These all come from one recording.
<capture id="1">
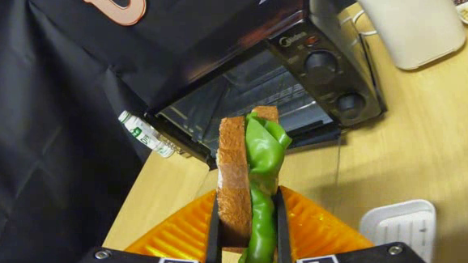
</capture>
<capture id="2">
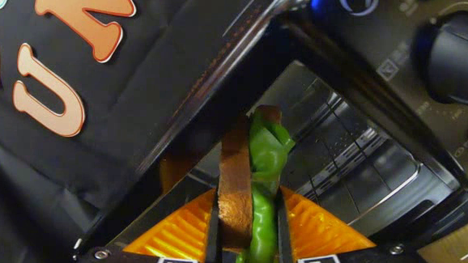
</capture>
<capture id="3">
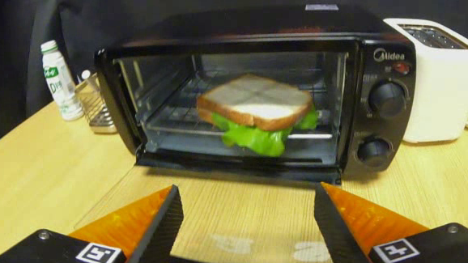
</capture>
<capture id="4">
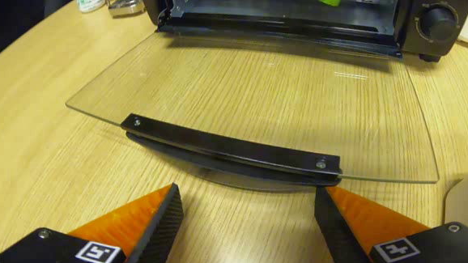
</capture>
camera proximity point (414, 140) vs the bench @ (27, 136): point (414, 140)
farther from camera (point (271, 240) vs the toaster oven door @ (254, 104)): toaster oven door @ (254, 104)
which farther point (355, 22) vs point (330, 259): point (355, 22)
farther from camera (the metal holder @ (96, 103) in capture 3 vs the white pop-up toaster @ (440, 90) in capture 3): metal holder
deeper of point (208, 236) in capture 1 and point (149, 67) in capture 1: point (149, 67) in capture 1
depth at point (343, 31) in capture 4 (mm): 206
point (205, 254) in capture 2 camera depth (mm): 89
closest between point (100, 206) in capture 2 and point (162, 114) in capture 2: point (162, 114) in capture 2
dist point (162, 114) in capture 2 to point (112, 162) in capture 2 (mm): 277
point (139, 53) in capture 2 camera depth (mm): 538
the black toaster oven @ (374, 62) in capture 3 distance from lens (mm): 183
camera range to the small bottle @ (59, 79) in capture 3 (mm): 414
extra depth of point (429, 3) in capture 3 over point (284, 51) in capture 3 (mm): 260
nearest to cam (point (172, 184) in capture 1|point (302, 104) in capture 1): point (302, 104) in capture 1
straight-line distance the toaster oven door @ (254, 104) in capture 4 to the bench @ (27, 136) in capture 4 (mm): 263
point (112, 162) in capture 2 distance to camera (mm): 740
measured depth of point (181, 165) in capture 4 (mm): 191
